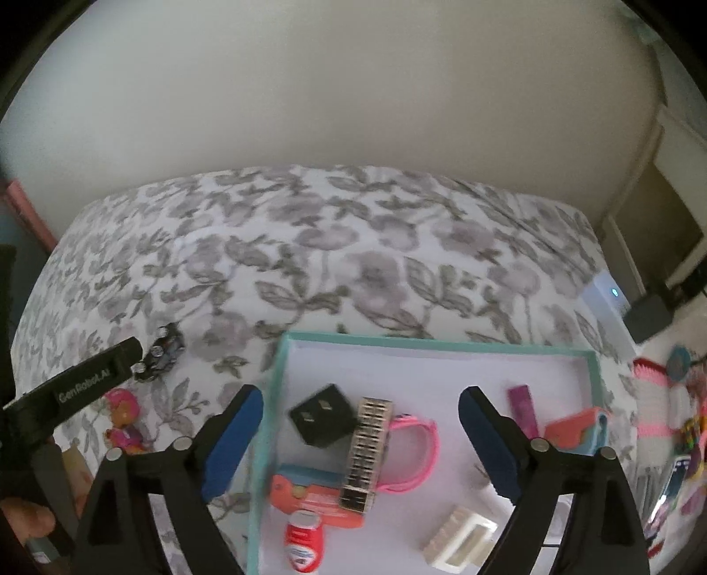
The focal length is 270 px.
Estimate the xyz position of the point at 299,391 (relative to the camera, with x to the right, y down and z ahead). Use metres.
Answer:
(-0.049, 0.066, 0.217)

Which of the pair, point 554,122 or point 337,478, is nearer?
point 337,478

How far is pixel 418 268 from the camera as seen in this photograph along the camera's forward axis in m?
0.266

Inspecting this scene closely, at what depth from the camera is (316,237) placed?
299mm

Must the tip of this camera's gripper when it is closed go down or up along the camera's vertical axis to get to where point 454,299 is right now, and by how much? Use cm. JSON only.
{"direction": "up", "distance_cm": 4.9}

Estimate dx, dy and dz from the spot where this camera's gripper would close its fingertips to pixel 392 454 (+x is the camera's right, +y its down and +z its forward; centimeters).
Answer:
(2.5, 7.4, 6.1)

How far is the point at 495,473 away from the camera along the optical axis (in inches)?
2.78

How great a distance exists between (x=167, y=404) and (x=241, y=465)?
10.2 centimetres

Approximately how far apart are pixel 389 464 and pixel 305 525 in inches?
3.19

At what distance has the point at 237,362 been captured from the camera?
0.766 ft

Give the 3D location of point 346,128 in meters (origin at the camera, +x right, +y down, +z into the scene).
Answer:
(-0.019, -0.281, 0.350)

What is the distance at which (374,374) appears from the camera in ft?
0.728

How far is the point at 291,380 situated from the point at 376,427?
8.7cm

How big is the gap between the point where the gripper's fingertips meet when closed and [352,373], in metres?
0.095

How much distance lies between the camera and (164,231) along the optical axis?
13.20 inches

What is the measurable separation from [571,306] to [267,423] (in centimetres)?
33.4

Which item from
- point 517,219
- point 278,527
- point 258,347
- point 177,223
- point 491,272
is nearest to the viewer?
point 278,527

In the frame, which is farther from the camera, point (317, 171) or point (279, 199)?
point (317, 171)

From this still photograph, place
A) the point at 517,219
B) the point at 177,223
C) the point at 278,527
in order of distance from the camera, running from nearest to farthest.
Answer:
the point at 278,527 < the point at 517,219 < the point at 177,223

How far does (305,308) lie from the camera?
0.840ft

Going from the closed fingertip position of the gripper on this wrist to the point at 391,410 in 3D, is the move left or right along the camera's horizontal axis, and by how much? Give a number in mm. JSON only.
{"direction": "right", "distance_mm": 21}

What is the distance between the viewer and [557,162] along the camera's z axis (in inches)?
12.13

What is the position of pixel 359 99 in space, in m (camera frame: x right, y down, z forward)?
(0.002, -0.308, 0.307)

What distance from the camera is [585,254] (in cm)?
28.4

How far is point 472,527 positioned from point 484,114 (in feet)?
1.558

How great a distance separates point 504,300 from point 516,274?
0.044 metres

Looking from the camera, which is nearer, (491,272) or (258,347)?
(258,347)
